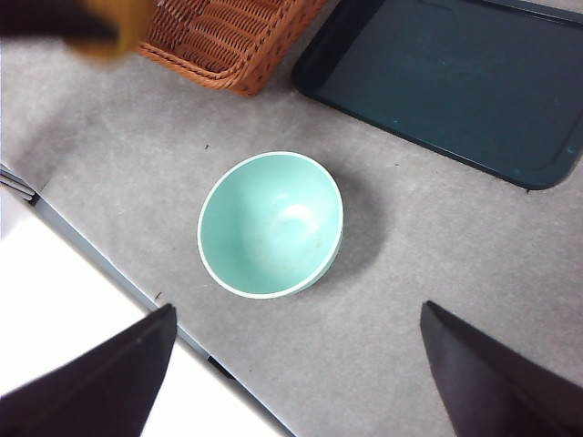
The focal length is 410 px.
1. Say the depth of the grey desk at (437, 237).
Around 13.0 in.
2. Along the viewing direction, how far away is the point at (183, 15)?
Around 19.6 in.
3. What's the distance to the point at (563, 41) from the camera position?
Around 13.8 in.
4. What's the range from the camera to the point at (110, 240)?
Around 16.9 in.
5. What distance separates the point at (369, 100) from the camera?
Around 15.3 in.
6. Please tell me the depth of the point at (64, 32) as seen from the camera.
Around 7.3 in.
